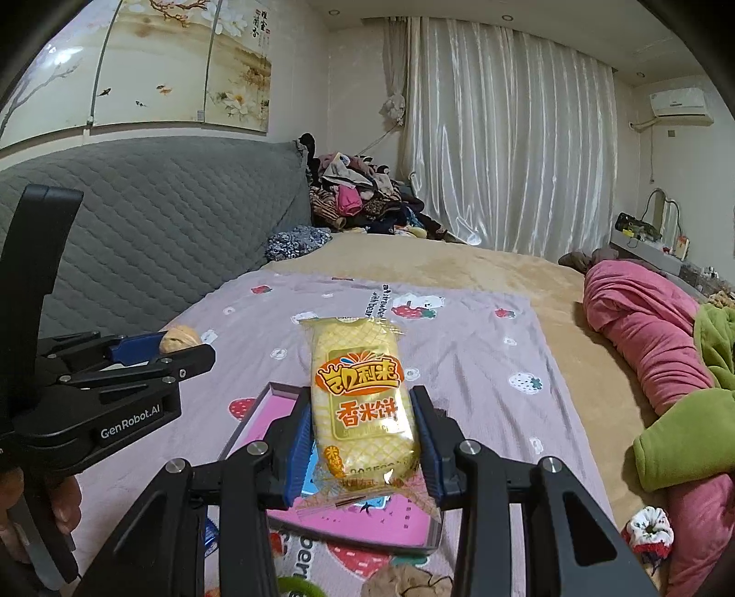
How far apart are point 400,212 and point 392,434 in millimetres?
1872

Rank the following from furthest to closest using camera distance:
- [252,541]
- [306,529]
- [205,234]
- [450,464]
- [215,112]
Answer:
[215,112] → [205,234] → [306,529] → [450,464] → [252,541]

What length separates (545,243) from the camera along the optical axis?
87.36 inches

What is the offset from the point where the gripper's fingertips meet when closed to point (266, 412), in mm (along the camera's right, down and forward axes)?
(-166, 116, 308)

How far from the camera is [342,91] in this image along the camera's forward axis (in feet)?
6.71

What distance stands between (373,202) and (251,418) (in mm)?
1650

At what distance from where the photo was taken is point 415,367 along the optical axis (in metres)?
0.54

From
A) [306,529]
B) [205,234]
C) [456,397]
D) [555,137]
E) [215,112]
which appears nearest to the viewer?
[306,529]

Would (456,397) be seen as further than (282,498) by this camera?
Yes

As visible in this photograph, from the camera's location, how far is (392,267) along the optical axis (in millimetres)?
1080

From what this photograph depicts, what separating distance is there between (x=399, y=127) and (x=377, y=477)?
274.9cm

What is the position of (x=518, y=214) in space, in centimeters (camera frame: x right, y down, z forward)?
(139.3, -96.9, 215.7)

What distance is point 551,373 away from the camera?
0.50m

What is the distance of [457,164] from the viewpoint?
205.4 centimetres

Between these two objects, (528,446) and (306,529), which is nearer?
(306,529)

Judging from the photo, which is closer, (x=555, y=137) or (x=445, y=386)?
(x=445, y=386)

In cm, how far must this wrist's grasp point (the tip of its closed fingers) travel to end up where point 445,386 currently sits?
39.6

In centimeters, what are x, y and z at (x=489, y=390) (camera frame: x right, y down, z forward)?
(23.2, 12.9, 47.7)

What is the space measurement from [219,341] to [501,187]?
2.46 meters

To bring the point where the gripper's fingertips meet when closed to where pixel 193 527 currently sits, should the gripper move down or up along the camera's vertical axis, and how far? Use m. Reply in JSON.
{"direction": "down", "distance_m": 0.016}

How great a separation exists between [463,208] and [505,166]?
1.905ft

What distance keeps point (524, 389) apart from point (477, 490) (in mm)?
512

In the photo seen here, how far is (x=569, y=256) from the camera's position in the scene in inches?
50.99

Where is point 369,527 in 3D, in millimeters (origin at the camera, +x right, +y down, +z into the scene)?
(6, 251, 277)

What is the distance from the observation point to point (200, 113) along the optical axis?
860 millimetres

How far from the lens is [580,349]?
23.27 inches

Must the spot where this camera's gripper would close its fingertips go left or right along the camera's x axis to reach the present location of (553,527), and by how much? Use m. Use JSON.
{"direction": "right", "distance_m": 0.044}
